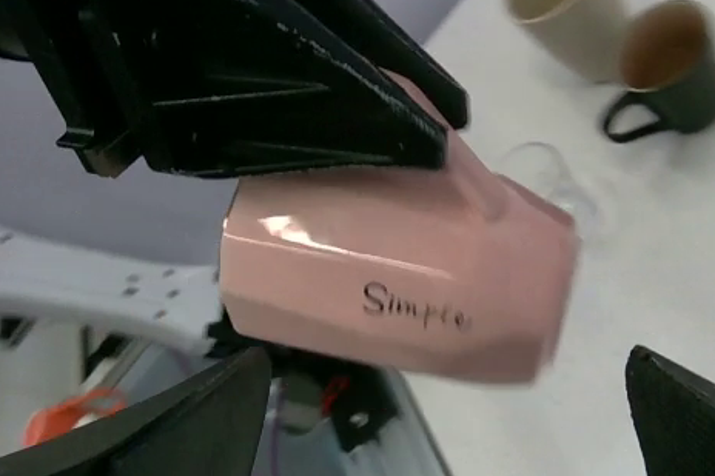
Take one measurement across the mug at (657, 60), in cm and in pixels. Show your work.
Physical size ≈ 8.3 cm
Edge pixels: (650, 9), (667, 130)
Size in pixels = sqrt((667 - 650)^2 + (130 - 9)^2) = 122 px
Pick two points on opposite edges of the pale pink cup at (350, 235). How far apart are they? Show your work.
Physical size ≈ 10.2 cm
Edge pixels: (230, 211), (570, 279)
Size in pixels = sqrt((570 - 230)^2 + (279 - 211)^2) = 347 px
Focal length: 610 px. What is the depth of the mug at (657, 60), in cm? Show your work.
Distance from the camera = focal length * physical size / size in pixels = 610 * 8.3 / 122 = 41.5 cm
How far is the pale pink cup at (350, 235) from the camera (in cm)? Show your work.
Distance from the camera = focal length * physical size / size in pixels = 610 * 10.2 / 347 = 17.9 cm
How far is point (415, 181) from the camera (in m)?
0.180
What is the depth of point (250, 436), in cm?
13.6
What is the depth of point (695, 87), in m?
0.391
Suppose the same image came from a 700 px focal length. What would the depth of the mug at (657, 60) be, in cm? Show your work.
Distance from the camera = focal length * physical size / size in pixels = 700 * 8.3 / 122 = 47.6 cm
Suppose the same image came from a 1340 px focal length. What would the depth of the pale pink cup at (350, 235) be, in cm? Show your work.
Distance from the camera = focal length * physical size / size in pixels = 1340 * 10.2 / 347 = 39.4 cm
